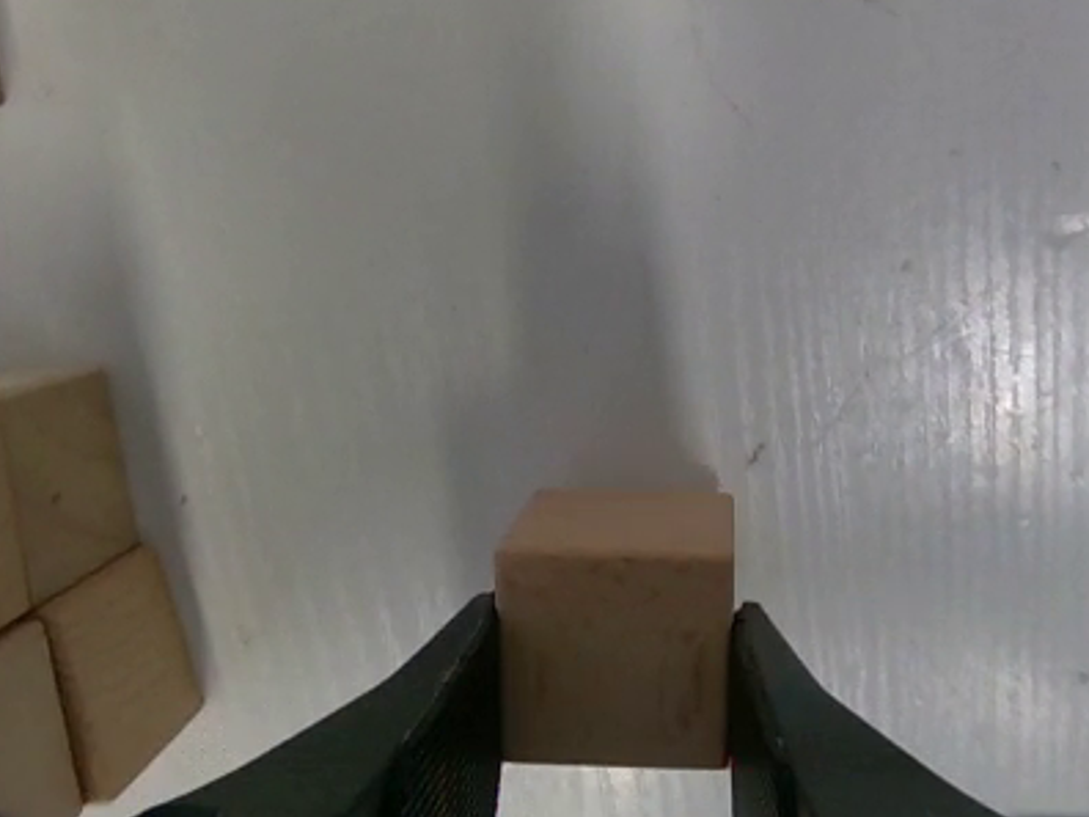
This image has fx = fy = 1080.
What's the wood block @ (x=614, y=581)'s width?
0.027 m
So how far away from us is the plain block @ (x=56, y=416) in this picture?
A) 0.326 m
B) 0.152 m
B)
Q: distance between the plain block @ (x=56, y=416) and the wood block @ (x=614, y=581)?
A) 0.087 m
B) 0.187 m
A)
